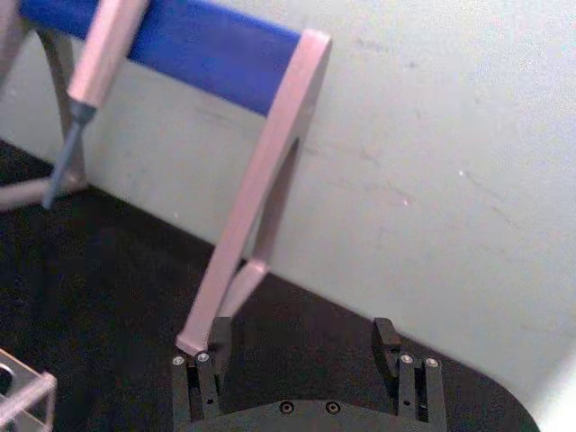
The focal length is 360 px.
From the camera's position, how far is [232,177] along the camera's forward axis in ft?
1.46

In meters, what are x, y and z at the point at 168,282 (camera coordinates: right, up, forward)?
(-0.125, -0.070, 0.377)

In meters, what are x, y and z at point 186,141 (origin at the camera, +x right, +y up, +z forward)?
(-0.126, 0.094, 0.448)

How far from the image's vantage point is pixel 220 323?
156mm

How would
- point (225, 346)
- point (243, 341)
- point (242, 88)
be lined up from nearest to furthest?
point (225, 346) → point (242, 88) → point (243, 341)

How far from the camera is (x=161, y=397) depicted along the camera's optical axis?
26.2 centimetres

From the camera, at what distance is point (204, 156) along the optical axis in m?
0.45

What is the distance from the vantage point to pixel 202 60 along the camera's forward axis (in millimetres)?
282

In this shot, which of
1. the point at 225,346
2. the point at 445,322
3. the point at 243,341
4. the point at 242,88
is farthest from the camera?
the point at 445,322

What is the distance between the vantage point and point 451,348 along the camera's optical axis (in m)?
0.42

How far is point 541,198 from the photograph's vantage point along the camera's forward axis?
0.35 m

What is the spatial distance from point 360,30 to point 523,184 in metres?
0.23

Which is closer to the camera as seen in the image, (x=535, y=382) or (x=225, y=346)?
(x=225, y=346)

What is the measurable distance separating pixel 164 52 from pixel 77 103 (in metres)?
0.08

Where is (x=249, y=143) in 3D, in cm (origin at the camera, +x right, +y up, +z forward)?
(-4.3, 8.7, 42.5)

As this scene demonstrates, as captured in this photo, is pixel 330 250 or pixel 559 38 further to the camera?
pixel 330 250

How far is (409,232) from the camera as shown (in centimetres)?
39.8

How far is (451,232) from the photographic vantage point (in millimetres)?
385

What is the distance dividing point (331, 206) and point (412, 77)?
0.16m

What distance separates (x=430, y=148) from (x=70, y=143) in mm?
338

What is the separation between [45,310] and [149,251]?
132mm

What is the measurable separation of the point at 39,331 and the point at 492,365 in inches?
18.52

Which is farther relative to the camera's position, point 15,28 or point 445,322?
point 445,322
